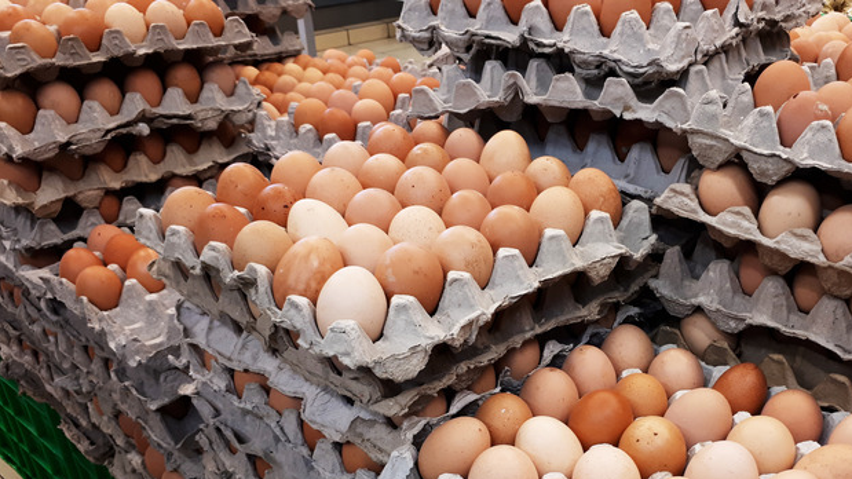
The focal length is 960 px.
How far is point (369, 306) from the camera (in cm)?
62.6
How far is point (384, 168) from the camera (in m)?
0.79
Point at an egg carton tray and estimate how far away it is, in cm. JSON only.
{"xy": [405, 313], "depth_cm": 62.0}
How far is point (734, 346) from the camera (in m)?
0.81
